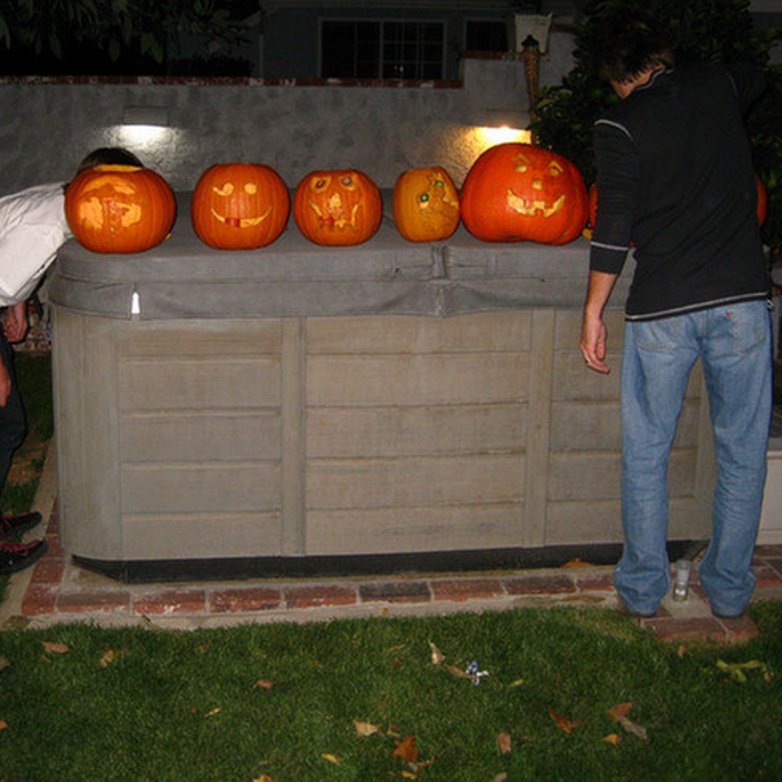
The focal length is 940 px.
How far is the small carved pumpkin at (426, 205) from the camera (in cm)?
387.9
